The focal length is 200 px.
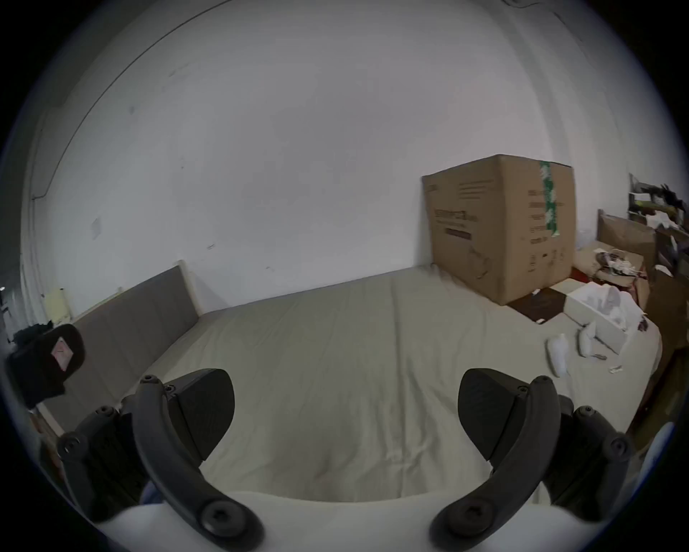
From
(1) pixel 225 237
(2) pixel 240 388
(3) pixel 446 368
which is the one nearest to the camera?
(3) pixel 446 368

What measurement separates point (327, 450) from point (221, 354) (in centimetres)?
57.1

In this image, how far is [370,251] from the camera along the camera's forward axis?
111.4 centimetres

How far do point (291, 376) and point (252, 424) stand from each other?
0.172 m

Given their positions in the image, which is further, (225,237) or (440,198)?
(225,237)

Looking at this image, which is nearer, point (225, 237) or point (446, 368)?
point (446, 368)

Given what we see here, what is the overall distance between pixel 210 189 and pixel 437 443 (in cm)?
137.1

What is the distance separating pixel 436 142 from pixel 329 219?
0.779 metres

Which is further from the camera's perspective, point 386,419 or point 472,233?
point 472,233

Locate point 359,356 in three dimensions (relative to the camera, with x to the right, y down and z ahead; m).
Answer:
(0.040, 0.214, 0.520)

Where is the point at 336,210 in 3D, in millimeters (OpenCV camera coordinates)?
(-42, -346, 1035)

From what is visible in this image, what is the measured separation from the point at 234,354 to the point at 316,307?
1.297 ft

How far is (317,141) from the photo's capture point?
912 mm

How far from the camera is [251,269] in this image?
3.544ft

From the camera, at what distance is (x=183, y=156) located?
2.720ft

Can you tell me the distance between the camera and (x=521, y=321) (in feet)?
1.438

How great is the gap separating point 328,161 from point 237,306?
973 mm

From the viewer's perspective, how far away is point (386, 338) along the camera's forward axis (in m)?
0.565

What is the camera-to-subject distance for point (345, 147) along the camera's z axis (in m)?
0.933

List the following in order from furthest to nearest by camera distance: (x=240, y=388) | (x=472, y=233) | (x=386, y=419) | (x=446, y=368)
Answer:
(x=472, y=233) → (x=240, y=388) → (x=446, y=368) → (x=386, y=419)

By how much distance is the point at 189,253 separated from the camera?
100.6 centimetres

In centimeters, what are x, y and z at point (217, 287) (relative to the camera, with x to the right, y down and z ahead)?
(-77.3, 6.8, 108.7)

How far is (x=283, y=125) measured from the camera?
0.863 meters
